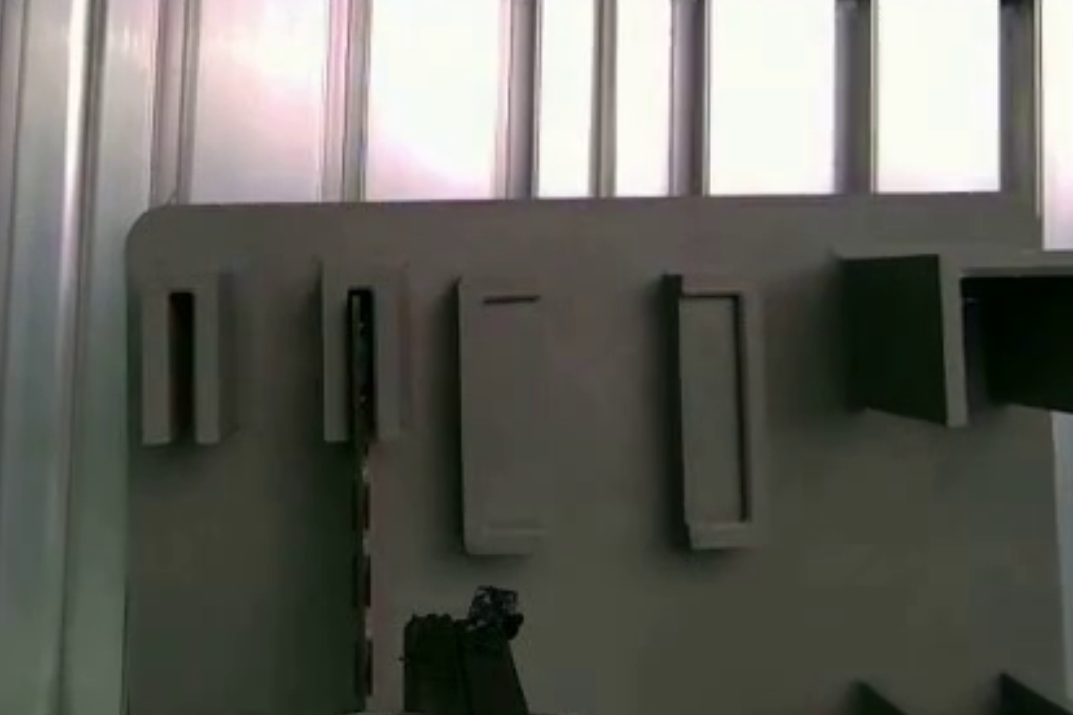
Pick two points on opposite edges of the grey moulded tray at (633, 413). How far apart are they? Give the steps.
Actual span ≈ 20.6 cm
Edges: (133, 512), (1053, 512)
Span in pixels = 1053 - 133 = 920 px
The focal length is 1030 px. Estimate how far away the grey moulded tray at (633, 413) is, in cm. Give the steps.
Distance from the camera = focal length · actual span / span in pixels = 1030 · 20.6 / 920 = 23.1 cm
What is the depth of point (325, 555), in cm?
22.5
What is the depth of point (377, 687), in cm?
22.0
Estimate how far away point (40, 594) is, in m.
0.229
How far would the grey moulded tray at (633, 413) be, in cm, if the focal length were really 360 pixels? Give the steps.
Distance from the camera = focal length · actual span / span in pixels = 360 · 20.6 / 920 = 8.1 cm
